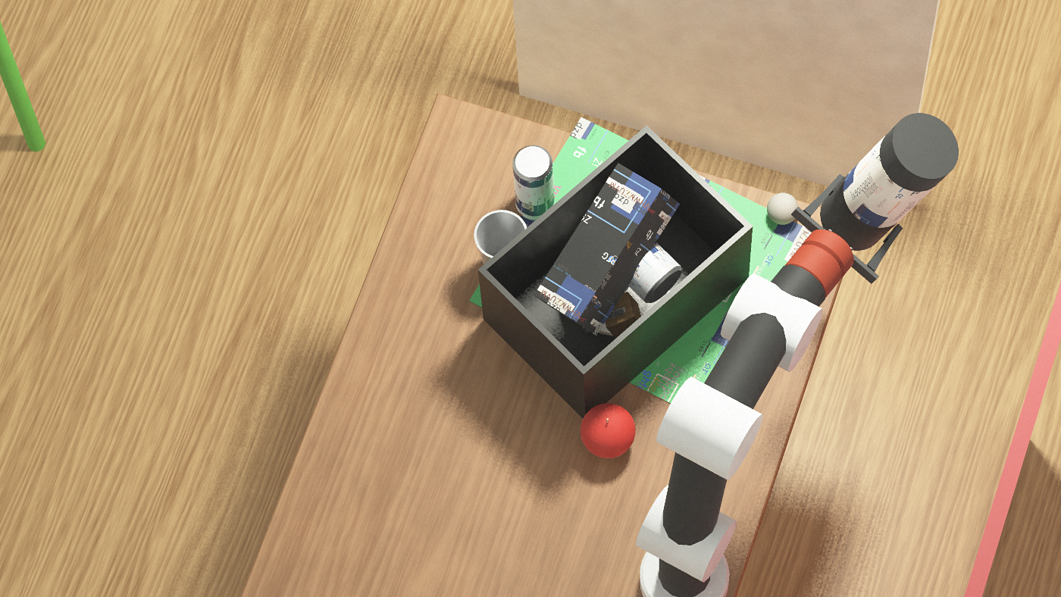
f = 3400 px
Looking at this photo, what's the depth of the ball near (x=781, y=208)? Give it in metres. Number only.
4.55
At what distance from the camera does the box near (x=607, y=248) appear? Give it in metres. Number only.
4.35
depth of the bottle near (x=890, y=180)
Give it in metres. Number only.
4.17
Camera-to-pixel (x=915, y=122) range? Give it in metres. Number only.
4.16
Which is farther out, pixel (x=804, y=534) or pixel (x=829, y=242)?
pixel (x=804, y=534)
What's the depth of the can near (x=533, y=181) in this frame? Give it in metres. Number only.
4.48
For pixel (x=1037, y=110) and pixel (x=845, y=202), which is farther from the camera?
pixel (x=1037, y=110)
